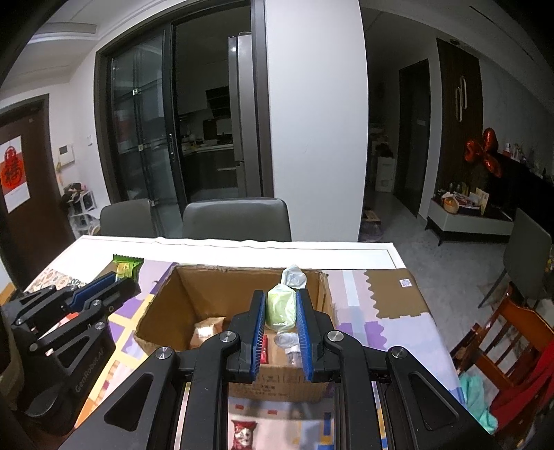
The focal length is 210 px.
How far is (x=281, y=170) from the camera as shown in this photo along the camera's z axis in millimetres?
1298

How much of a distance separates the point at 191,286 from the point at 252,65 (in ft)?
4.62

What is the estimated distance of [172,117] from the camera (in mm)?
1233

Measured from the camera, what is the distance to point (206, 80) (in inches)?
103.76

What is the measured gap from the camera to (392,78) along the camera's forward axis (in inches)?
92.93

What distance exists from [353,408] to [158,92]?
6.103ft

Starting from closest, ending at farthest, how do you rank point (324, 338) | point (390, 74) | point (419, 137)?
point (324, 338) < point (419, 137) < point (390, 74)

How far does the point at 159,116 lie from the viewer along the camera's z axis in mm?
1257

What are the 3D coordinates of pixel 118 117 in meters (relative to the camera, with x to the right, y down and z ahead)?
(-1.422, -1.060, 1.241)

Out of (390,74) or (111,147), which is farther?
(390,74)

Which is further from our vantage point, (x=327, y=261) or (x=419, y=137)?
(x=419, y=137)

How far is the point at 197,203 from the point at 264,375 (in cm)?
64.9

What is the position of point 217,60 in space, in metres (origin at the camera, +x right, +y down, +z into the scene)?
(-1.003, -2.864, 2.424)

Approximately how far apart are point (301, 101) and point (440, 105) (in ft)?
5.75

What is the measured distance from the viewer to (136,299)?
442 millimetres

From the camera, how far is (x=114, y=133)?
1.31 m

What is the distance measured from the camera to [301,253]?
0.60 metres

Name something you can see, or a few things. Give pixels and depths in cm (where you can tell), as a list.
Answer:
- pale green sweet [281,308]: 11.6 cm
- cloth [364,312]: 40.2 cm
- red packet [244,433]
